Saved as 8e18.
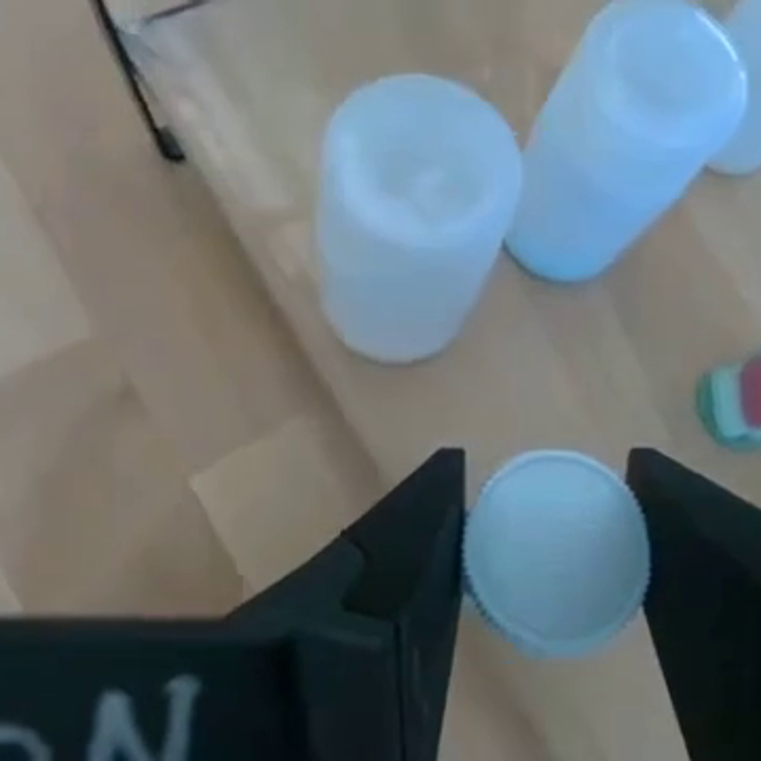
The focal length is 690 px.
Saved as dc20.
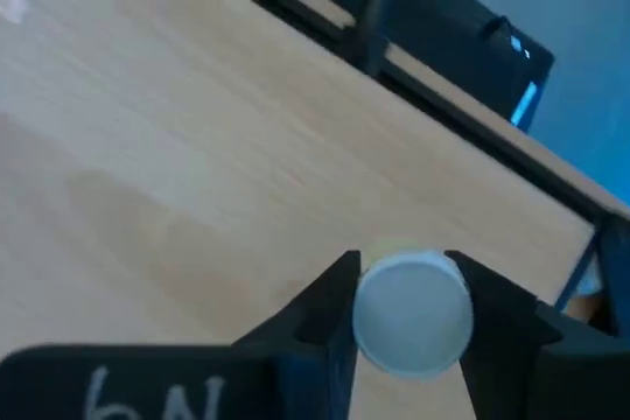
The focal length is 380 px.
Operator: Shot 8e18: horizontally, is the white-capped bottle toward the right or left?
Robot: right
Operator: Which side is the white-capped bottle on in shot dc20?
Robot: right
